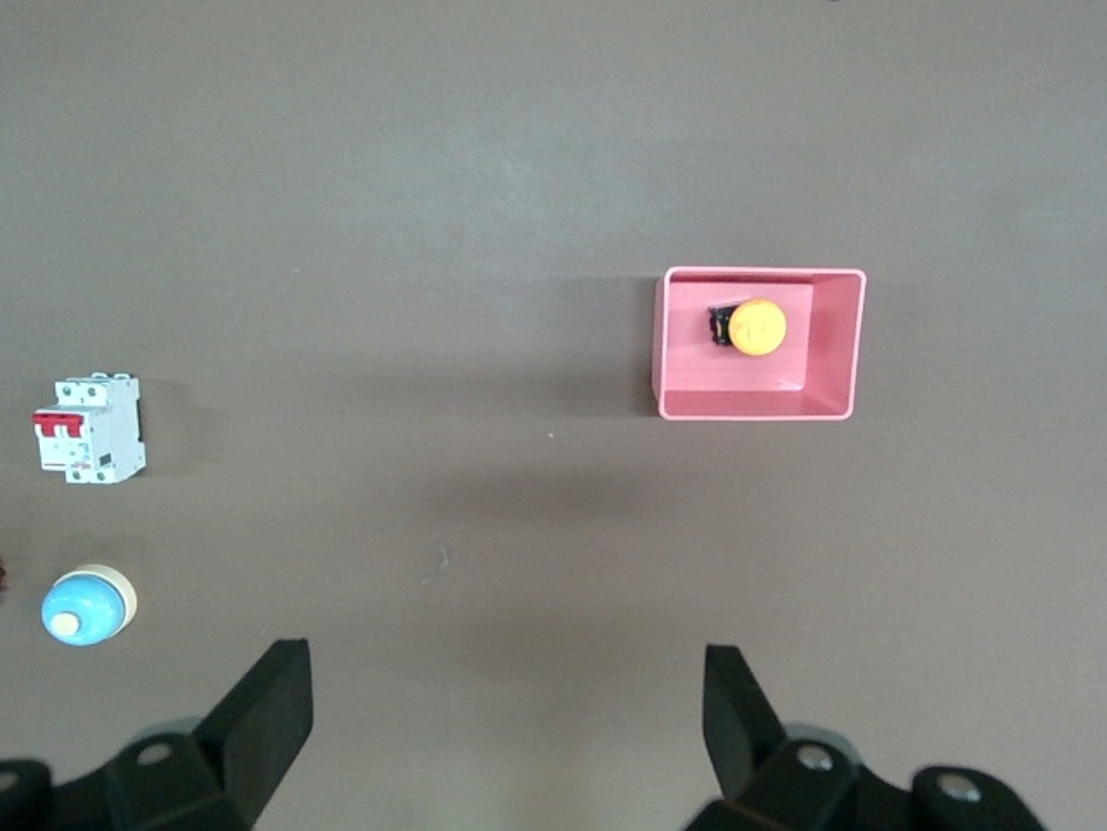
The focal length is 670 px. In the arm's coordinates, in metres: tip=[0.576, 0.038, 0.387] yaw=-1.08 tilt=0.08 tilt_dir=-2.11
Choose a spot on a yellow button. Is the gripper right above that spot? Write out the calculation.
Yellow button: at (758, 328)
Where the gripper would land: (520, 404)
Offset right in the image: about 0.165 m
Offset up in the image: about 0.064 m
Image right, in the arm's axes = (cos(yaw), sin(yaw)) = (cos(-1.08), sin(-1.08)) = (0.471, -0.882)
Image up, in the arm's axes = (-sin(yaw), cos(yaw)) = (0.882, 0.471)
Move = offset right * image right + offset up * image up = 0.165 * (0.471, -0.882) + 0.064 * (0.882, 0.471) = (0.134, -0.115) m
Target = tip + move = (0.576, 0.038) + (0.134, -0.115) = (0.710, -0.077) m
Distance to move = sqrt(0.134^2 + (-0.115)^2) = 0.177 m
Lined up (within 0.02 m)? 0.177 >= 0.02, so no
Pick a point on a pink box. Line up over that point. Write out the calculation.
Pink box: at (704, 381)
Where the gripper would land: (520, 404)
Offset right in the image: about 0.153 m
Offset up in the image: about 0.016 m
Image right, in the arm's axes = (cos(yaw), sin(yaw)) = (cos(-1.08), sin(-1.08)) = (0.471, -0.882)
Image up, in the arm's axes = (-sin(yaw), cos(yaw)) = (0.882, 0.471)
Move = offset right * image right + offset up * image up = 0.153 * (0.471, -0.882) + 0.016 * (0.882, 0.471) = (0.086, -0.127) m
Target = tip + move = (0.576, 0.038) + (0.086, -0.127) = (0.662, -0.089) m
Distance to move = sqrt(0.086^2 + (-0.127)^2) = 0.153 m
Already lined up (within 0.02 m)? 0.153 >= 0.02, so no
